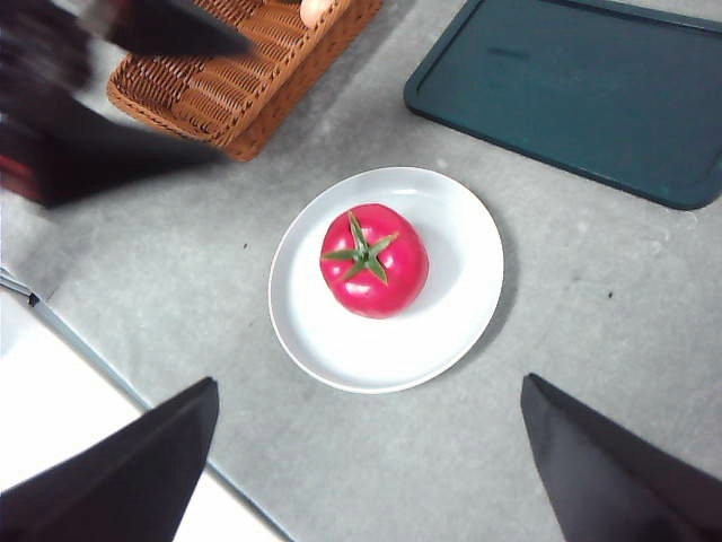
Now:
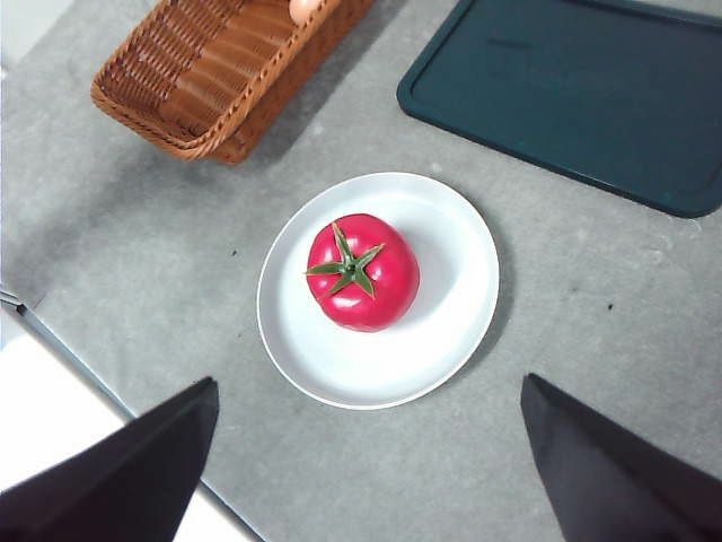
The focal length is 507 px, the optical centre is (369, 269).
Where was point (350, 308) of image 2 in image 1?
[362, 294]
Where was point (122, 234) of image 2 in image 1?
[135, 228]
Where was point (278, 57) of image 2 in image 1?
[290, 56]
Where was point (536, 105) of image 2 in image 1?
[539, 104]
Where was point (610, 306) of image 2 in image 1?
[610, 294]
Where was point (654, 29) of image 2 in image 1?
[652, 33]
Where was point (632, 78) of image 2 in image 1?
[631, 78]
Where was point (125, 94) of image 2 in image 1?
[140, 93]
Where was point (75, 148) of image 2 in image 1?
hidden
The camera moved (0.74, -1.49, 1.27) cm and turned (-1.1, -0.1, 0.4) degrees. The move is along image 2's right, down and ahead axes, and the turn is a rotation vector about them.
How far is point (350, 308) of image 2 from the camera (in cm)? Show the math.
In image 1: (362, 294)
Lens distortion: small
With the camera's turn undone = (362, 294) rotated by (1.1, 0.1, -0.4) degrees = (363, 284)
Shift in y = 284 − 308 = -24 px
Pixels from centre = 284 − 269 = 15 px
Depth = (focal length × move down − pixels from centre × move ahead) ÷ shift = (507 × (-1.49) − 15 × 1.27) ÷ (-24) = (-755.43 − 19.05) ÷ (-24) = -774.48 ÷ (-24) = 32.3 cm
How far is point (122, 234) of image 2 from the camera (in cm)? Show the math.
In image 1: (135, 228)
Lens distortion: small
With the camera's turn undone = (135, 228) rotated by (1.1, 0.1, -0.4) degrees = (135, 220)
Shift in y = 220 − 234 = -14 px
Pixels from centre = 220 − 269 = -49 px
Depth = (focal length × move down − pixels from centre × move ahead) ÷ shift = (507 × (-1.49) − (-49) × 1.27) ÷ (-14) = (-755.43 − (-62.23)) ÷ (-14) = -693.2 ÷ (-14) = 49.5 cm
